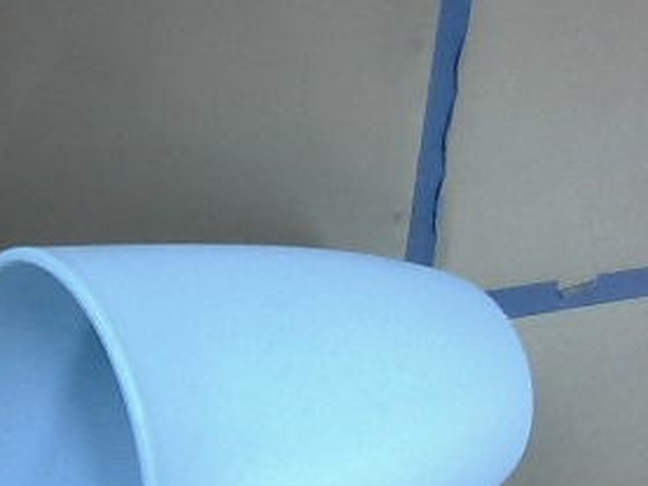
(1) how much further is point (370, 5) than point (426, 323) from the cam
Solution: 3.6 centimetres
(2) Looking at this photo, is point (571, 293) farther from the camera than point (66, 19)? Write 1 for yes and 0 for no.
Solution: 1
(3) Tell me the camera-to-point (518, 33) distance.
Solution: 28.1 centimetres
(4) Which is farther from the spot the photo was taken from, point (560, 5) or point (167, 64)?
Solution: Point (560, 5)
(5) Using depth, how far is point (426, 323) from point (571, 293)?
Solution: 12.0 centimetres
